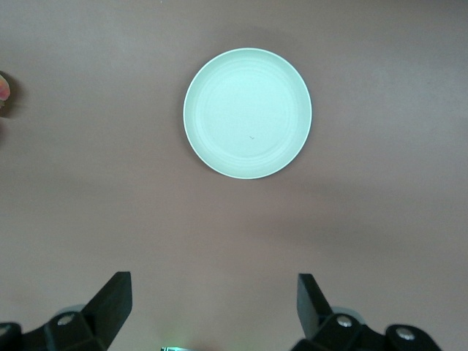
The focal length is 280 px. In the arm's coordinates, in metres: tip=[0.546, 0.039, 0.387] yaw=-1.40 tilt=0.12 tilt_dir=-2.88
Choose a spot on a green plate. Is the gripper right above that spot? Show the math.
Green plate: at (247, 106)
Where the gripper would land: (225, 162)
Offset right in the image ≈ 0.041 m
Offset up in the image ≈ 0.102 m
Image right, in the arm's axes = (cos(yaw), sin(yaw)) = (cos(-1.40), sin(-1.40)) = (0.170, -0.985)
Image up, in the arm's axes = (-sin(yaw), cos(yaw)) = (0.985, 0.170)
Move = offset right × image right + offset up × image up = 0.041 × (0.170, -0.985) + 0.102 × (0.985, 0.170) = (0.107, -0.023) m
Target = tip + move = (0.546, 0.039) + (0.107, -0.023) = (0.653, 0.016) m
Length of the move = √(0.107² + (-0.023)²) = 0.109 m
Lined up (within 0.02 m)? 0.109 ≥ 0.02, so no
